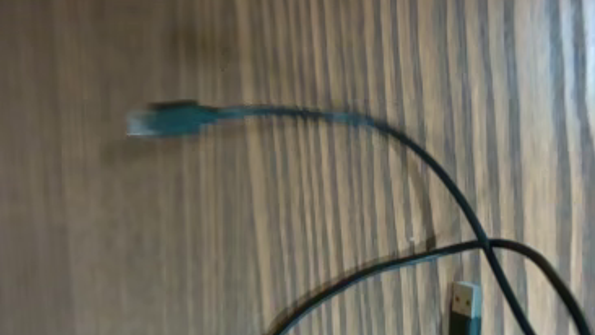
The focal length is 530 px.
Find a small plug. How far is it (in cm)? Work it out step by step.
Position in the image: (173, 119)
Edge pixels: (128, 123), (220, 114)
Size in pixels = √((220 − 128)² + (123 − 114)²) = 92 px
Physical size ≈ 3.7 cm
Depth = focal length × physical size ÷ size in pixels = 530 × 3.7 ÷ 92 = 21.3 cm
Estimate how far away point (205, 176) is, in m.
0.210
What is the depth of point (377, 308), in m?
0.219
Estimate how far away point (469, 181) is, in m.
0.211
